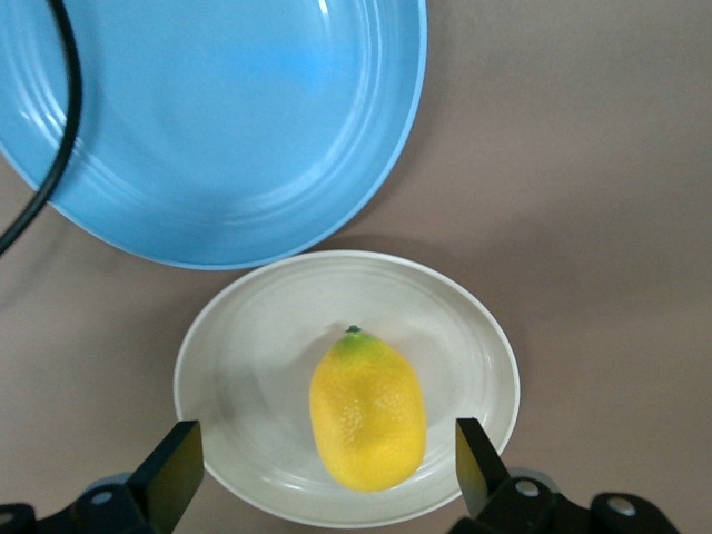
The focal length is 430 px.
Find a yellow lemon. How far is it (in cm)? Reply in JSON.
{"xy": [367, 412], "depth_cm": 20.3}
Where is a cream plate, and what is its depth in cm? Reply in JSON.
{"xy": [244, 366], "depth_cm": 25.2}
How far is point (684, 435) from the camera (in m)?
0.279
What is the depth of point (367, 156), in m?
0.195
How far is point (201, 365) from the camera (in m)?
0.243
